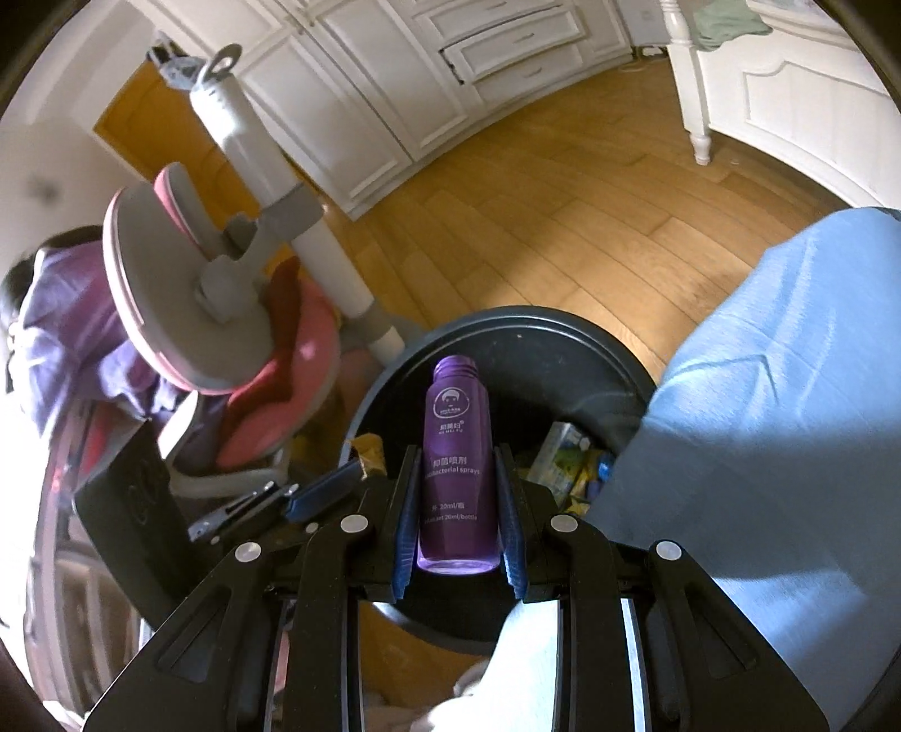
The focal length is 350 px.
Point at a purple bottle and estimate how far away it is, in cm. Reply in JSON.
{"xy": [455, 468], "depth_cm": 11.0}
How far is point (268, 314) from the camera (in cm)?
59.0
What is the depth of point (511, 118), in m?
1.482
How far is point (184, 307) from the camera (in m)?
0.384
